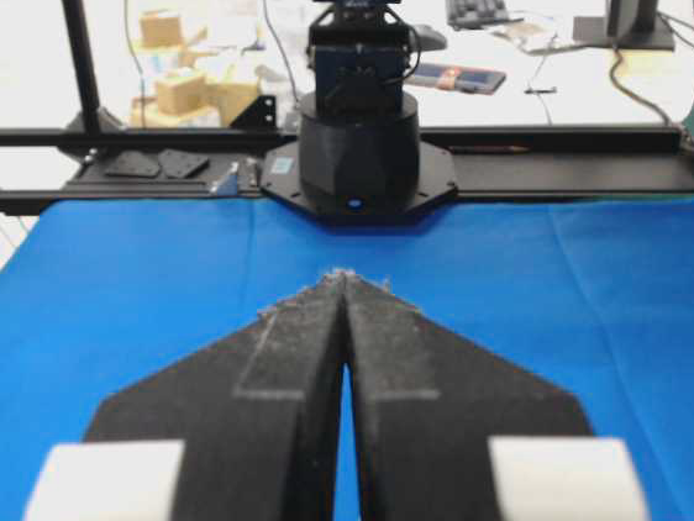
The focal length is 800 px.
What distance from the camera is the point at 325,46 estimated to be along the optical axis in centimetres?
71.8

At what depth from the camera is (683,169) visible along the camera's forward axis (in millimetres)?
913

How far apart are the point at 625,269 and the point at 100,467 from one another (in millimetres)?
696

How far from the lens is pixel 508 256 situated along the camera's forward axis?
73.0cm

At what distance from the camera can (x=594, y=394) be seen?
1.863ft

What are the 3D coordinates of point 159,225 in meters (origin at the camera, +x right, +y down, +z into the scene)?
(-0.180, -0.034, 0.775)

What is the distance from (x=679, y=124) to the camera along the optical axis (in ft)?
3.272

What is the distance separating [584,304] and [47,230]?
0.497m

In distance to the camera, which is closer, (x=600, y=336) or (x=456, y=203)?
(x=600, y=336)

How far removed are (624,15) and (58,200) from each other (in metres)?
1.359

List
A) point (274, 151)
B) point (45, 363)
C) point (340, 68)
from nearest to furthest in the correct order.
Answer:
point (45, 363), point (340, 68), point (274, 151)

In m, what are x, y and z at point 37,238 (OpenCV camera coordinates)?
(-0.289, -0.020, 0.752)

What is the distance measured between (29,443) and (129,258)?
0.234 metres

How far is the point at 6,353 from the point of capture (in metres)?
0.602

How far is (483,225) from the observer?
78.1 centimetres

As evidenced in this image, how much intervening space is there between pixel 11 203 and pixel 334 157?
1.143 feet

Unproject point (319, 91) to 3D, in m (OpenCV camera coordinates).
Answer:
(-0.026, -0.157, 0.749)

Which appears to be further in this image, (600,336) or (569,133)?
(569,133)

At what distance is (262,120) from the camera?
100.5 cm

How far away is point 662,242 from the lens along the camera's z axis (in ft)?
2.476

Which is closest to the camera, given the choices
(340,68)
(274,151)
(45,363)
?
(45,363)

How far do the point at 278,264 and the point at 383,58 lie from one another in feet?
0.678

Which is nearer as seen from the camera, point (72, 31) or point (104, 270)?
point (104, 270)
